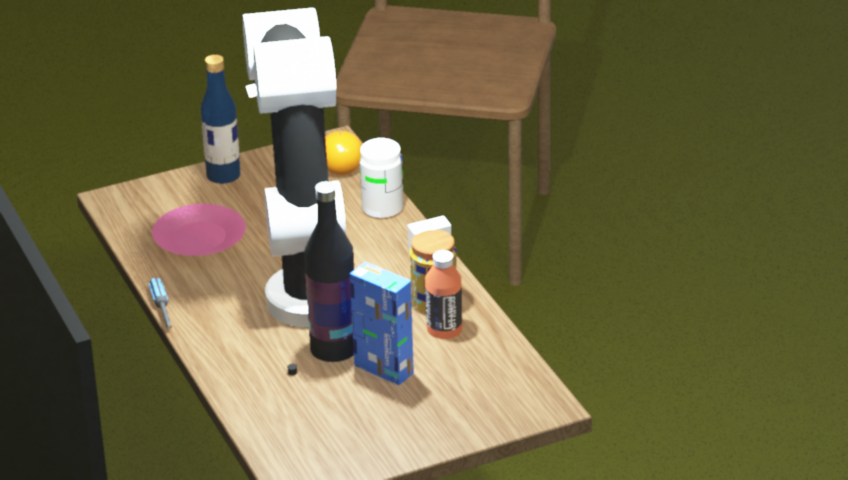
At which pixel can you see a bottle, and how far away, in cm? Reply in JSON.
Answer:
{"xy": [443, 297], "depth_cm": 396.2}

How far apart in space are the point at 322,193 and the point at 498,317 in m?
0.41

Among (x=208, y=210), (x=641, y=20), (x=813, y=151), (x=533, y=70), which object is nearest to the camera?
(x=208, y=210)

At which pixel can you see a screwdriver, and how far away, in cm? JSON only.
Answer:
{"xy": [160, 299], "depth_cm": 408.1}

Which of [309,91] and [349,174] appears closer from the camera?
[309,91]

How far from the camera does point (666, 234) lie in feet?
19.18

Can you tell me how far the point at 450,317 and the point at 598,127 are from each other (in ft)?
7.63

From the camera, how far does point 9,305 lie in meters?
3.74

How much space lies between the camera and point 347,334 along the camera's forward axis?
12.937 ft

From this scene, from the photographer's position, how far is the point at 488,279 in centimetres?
571.2

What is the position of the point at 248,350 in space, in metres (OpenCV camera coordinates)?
(-0.276, 0.174, 3.994)

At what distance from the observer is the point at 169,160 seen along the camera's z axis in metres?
6.16

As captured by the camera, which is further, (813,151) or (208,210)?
(813,151)

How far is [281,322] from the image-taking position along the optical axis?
13.302 feet

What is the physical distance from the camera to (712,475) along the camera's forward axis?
5.12 metres

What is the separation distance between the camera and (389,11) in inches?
228.60

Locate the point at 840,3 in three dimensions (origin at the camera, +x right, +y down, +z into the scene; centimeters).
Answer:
(110.6, -62.8, 673.8)

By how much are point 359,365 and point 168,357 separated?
161.7cm

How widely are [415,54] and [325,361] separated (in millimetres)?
1785
